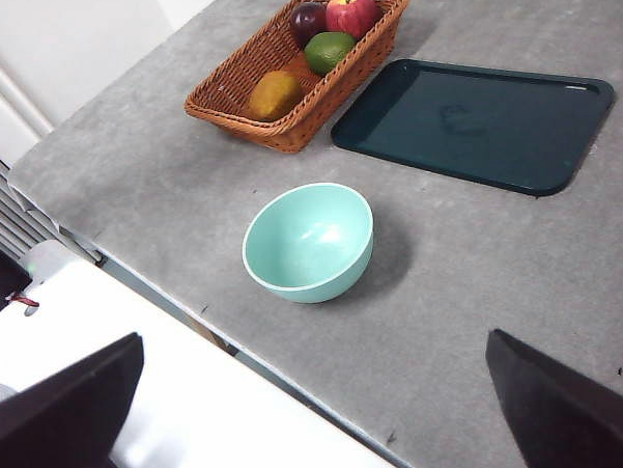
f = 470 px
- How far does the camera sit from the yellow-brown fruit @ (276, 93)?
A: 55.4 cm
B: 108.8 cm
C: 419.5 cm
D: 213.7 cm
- A
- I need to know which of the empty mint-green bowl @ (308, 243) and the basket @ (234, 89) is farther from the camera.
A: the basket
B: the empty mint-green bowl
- A
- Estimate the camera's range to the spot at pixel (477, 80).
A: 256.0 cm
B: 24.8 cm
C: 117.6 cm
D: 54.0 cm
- D
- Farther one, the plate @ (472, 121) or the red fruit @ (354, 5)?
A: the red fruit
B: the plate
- A
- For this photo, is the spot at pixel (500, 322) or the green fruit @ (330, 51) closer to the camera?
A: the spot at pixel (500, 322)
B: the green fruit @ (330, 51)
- A
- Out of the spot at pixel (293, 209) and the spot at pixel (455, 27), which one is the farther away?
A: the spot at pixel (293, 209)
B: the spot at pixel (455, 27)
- B
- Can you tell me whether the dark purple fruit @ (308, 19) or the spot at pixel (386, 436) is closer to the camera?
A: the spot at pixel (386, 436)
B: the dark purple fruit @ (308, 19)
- A
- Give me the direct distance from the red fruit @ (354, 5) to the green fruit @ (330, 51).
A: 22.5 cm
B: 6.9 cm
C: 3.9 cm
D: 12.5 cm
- B
